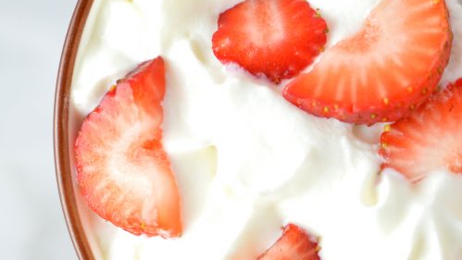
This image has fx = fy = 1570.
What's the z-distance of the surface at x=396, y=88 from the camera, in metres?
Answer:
0.281 m
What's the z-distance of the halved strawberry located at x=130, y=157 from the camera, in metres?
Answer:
0.289 m
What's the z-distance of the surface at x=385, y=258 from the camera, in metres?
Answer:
0.286 m
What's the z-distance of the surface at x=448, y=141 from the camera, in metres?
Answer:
0.286 m
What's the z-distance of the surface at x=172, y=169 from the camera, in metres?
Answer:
0.289 m
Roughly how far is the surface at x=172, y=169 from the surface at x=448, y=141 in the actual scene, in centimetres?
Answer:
5.1 cm
